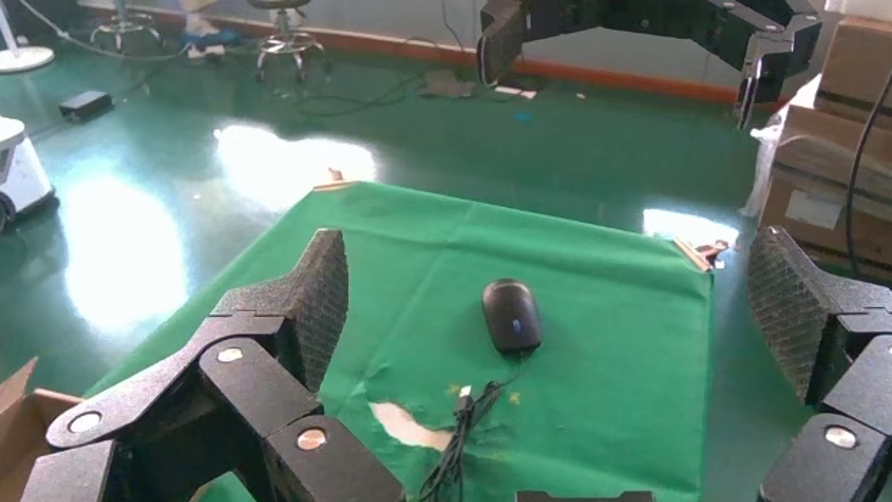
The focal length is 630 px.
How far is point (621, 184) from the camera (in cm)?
237.2
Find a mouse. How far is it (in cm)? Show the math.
Location: (512, 314)
Endpoints: (501, 280), (523, 354)
Span in the image = √((523 − 501)² + (354 − 280)²) = 77 px
True span ≈ 8.7 cm
Depth = focal length × true span ÷ span in the image = 630 × 8.7 ÷ 77 = 71.2 cm
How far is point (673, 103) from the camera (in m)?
2.992
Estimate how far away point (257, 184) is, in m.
2.291
